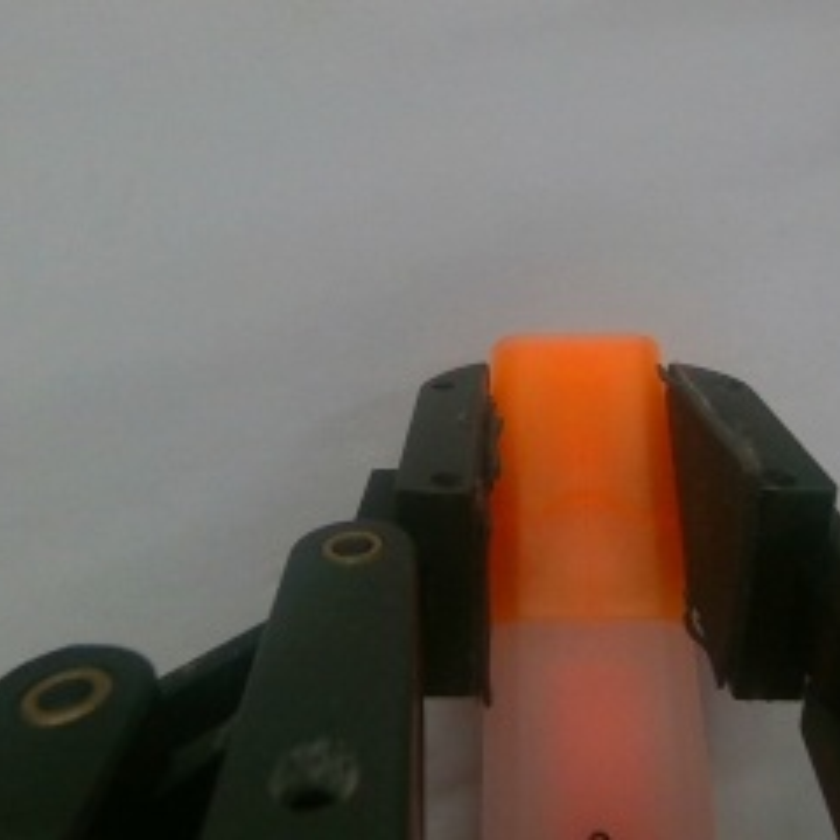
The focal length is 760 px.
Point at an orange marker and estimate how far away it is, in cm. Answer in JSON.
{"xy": [596, 740], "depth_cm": 7.0}
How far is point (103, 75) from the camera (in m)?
0.158
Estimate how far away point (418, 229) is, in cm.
13.7
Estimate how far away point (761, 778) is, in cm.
9.3
